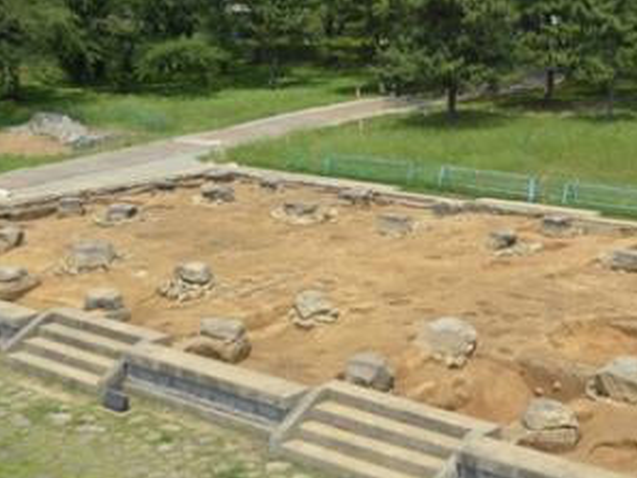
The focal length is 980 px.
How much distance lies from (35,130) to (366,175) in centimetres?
1540

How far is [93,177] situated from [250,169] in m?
4.90

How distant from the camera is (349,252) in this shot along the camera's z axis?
1919 centimetres

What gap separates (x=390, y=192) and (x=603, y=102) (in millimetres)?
19968

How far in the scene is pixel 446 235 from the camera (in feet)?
65.9

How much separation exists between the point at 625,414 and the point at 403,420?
2638 mm

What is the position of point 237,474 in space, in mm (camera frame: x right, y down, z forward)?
(-821, 2460, 10735)

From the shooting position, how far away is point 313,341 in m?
14.3

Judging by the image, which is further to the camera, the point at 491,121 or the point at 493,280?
the point at 491,121

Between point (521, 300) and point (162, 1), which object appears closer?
point (521, 300)

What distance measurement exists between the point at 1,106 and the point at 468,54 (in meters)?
20.8

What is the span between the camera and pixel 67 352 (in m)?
14.2

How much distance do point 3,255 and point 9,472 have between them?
32.7ft

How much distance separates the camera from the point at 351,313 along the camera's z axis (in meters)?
15.4

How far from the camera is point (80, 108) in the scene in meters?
42.0

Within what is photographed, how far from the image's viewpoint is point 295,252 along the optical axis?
19.4 metres

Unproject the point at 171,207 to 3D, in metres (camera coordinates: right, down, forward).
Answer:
(-3.54, -0.79, 24.31)

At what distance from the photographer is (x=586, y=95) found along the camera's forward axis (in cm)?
4246

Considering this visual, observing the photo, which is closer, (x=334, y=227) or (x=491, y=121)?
(x=334, y=227)

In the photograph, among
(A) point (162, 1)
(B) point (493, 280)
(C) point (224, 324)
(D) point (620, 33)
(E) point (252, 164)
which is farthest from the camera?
(A) point (162, 1)

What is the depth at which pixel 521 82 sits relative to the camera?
47026 mm

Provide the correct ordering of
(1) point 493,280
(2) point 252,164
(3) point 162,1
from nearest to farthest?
(1) point 493,280, (2) point 252,164, (3) point 162,1

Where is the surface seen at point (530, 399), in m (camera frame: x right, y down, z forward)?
(2.65, 1.99, 12.19)
